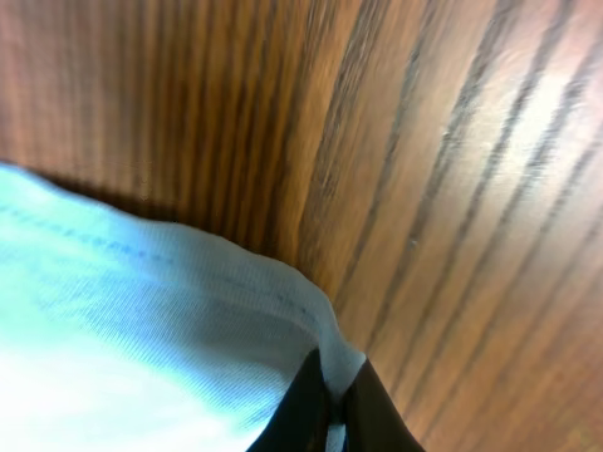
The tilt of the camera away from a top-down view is 32°.
